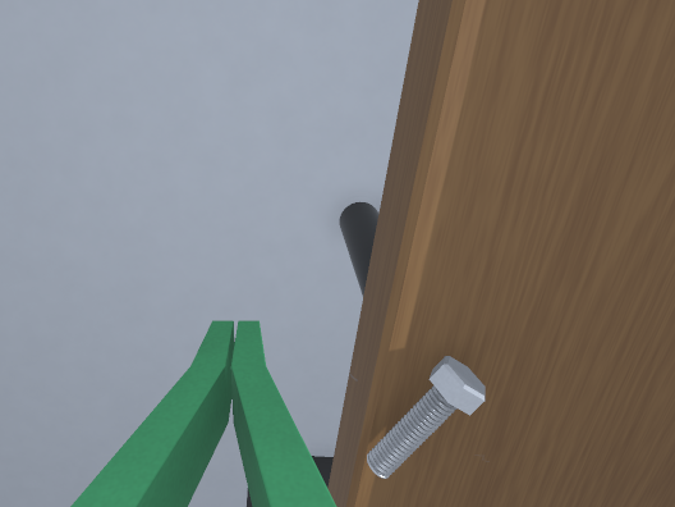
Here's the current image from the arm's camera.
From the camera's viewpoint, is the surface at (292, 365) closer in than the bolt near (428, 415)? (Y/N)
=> N
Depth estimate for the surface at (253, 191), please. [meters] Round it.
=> About 1.00 meters
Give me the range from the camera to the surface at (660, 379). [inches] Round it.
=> About 6 inches
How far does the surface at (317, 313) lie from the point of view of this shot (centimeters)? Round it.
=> About 115 centimeters
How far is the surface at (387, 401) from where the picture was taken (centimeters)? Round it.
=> About 13 centimeters
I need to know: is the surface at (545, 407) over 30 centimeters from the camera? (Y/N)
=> N
